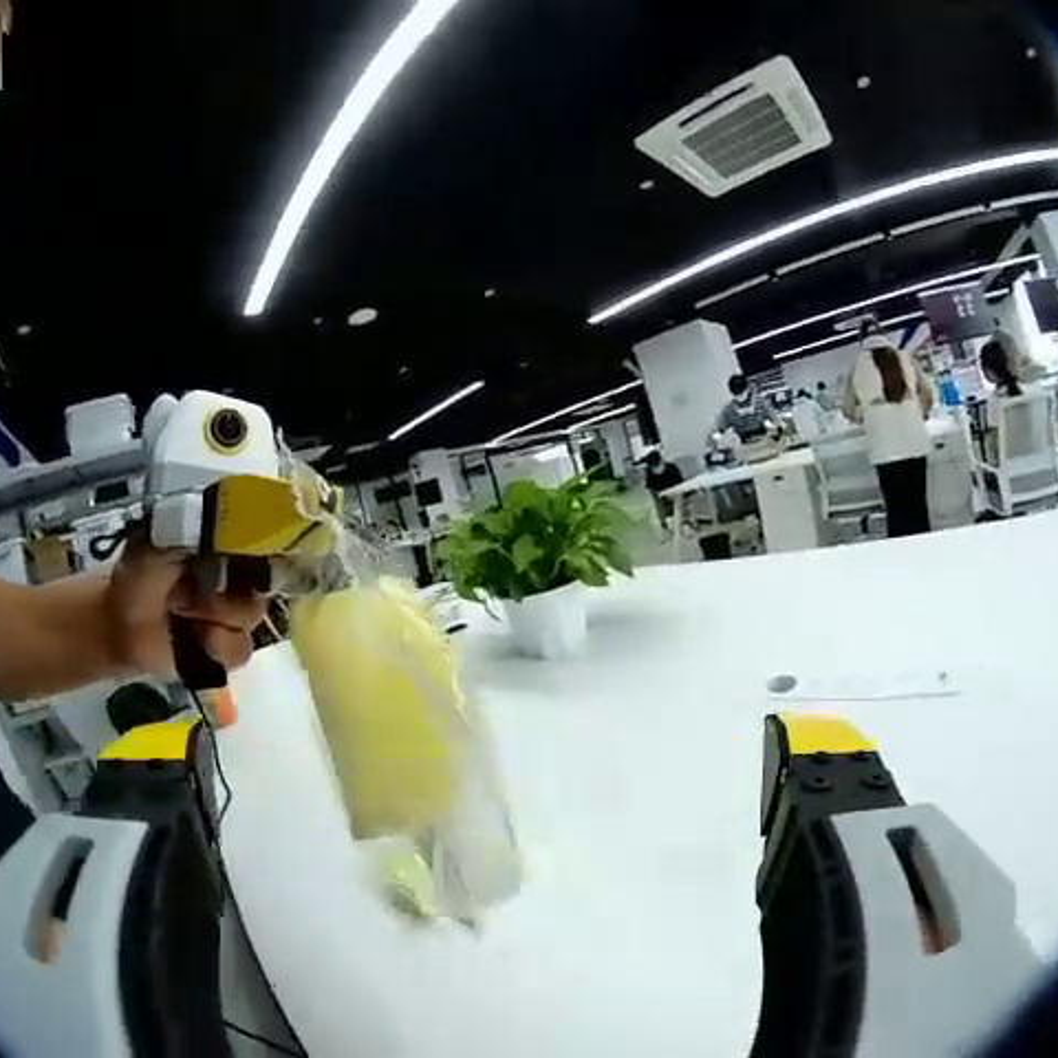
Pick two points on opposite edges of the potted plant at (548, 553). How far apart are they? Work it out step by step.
True span ≈ 28.4 cm
Opposite edges: (502, 604), (607, 491)
Span in the image = sqrt((607 - 502)^2 + (604 - 491)^2) = 154 px
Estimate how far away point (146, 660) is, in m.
0.22
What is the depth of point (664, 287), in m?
3.72
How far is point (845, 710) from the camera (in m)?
0.35
